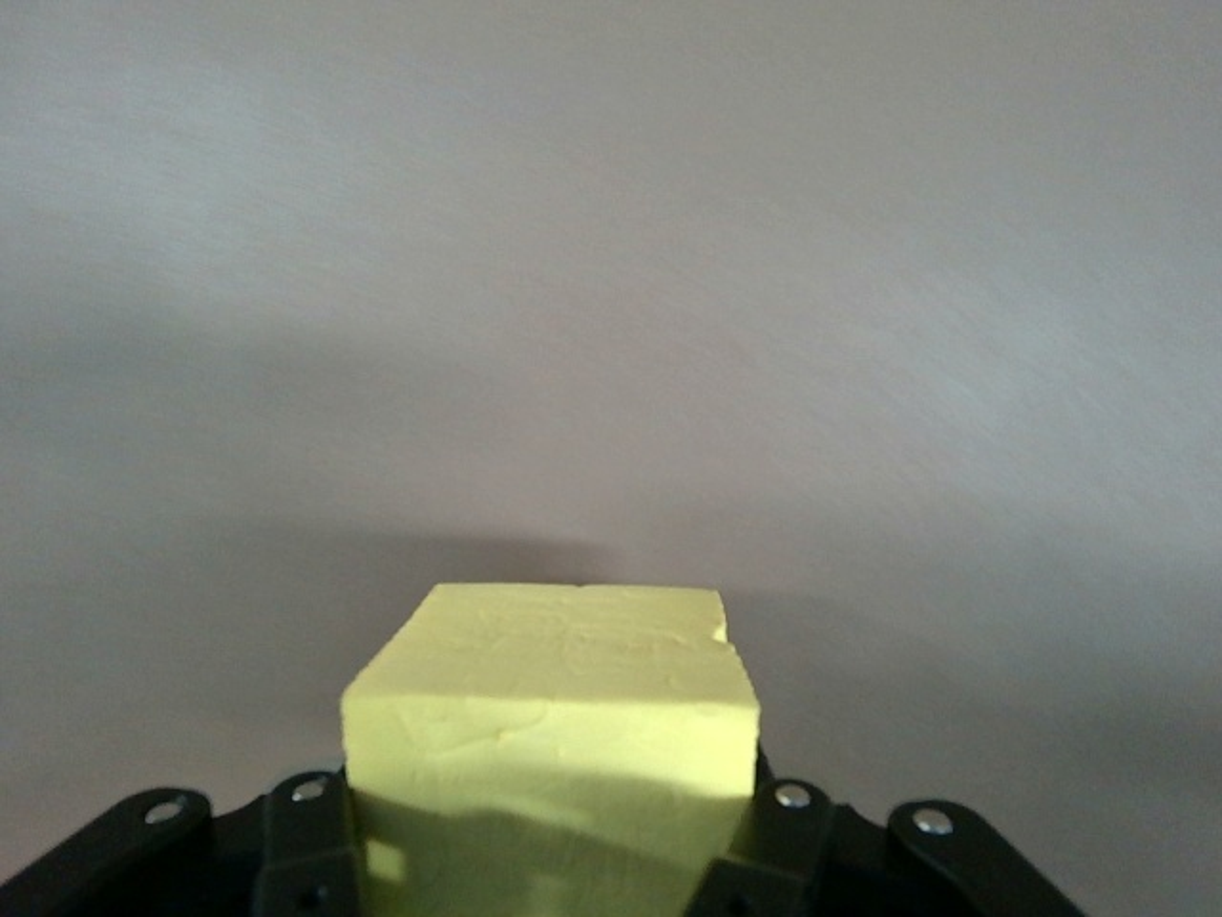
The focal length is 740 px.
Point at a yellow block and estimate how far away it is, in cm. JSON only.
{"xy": [548, 740], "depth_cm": 11.0}
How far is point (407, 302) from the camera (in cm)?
21.1
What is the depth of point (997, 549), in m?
0.222
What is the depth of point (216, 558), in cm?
22.0
